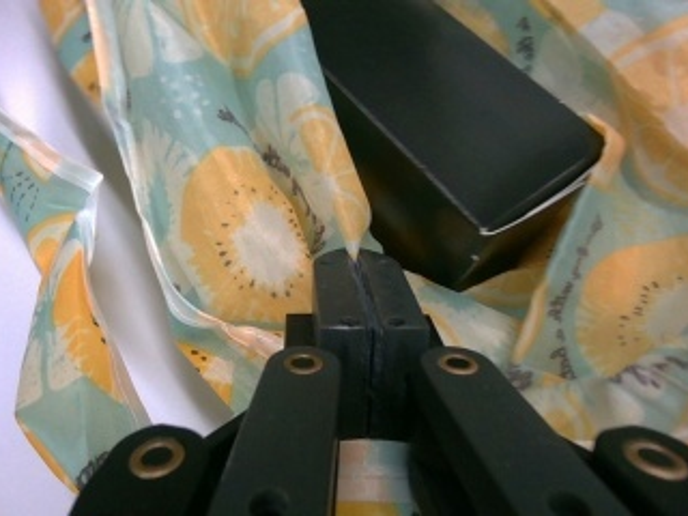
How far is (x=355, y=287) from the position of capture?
0.309ft

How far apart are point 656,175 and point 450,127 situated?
0.06 m

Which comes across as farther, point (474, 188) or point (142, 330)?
point (142, 330)

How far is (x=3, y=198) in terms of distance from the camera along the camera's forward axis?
6.00 inches

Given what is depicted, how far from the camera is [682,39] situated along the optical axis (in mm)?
118

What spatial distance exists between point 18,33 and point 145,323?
15.6cm

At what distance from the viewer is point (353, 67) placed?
0.333ft

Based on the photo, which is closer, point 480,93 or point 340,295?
point 340,295

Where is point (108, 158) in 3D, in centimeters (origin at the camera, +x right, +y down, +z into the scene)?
(-8.8, -3.7, 16.8)

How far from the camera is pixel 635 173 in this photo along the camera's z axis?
0.420ft

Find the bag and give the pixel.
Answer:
(254, 226)

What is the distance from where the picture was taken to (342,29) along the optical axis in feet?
0.38

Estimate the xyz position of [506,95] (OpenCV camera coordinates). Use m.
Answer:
(0.041, -0.041, 0.121)

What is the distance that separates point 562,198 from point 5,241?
0.17m

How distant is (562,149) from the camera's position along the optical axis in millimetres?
116

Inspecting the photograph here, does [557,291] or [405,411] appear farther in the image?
[557,291]

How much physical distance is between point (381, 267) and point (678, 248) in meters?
0.07

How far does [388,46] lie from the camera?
0.13 meters
